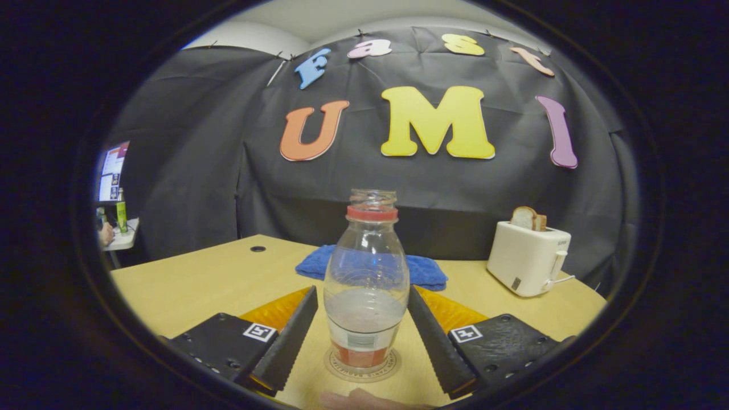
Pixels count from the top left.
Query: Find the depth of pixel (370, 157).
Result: 553mm
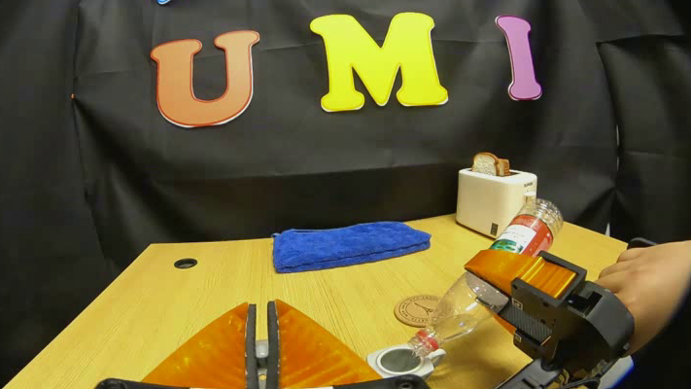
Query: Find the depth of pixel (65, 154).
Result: 559mm
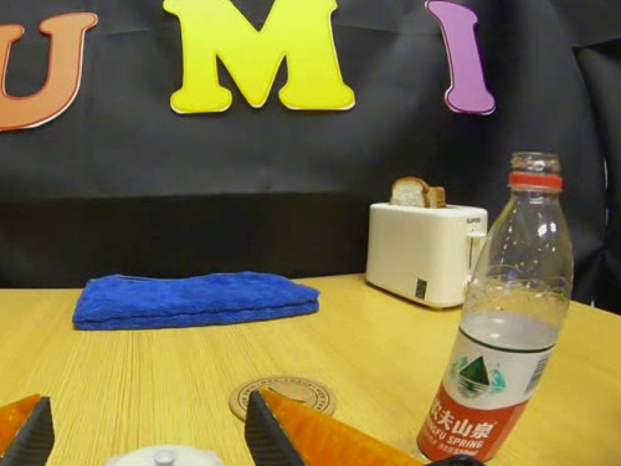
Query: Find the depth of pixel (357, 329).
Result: 494mm
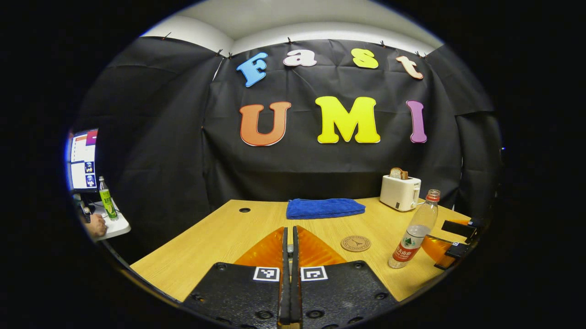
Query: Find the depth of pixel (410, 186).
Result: 446mm
